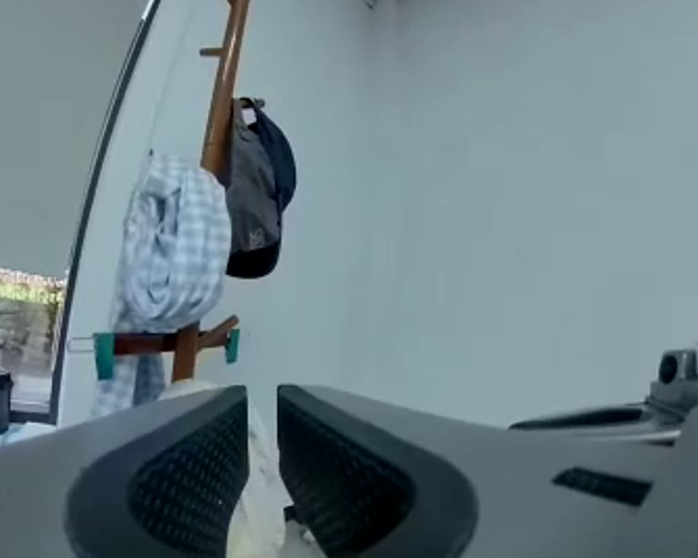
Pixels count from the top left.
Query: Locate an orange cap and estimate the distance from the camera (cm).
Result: No orange cap in view
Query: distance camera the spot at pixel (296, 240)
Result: 111.6 cm
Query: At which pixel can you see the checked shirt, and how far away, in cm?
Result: (167, 248), 29.2 cm
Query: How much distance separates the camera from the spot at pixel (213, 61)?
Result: 80.2 cm
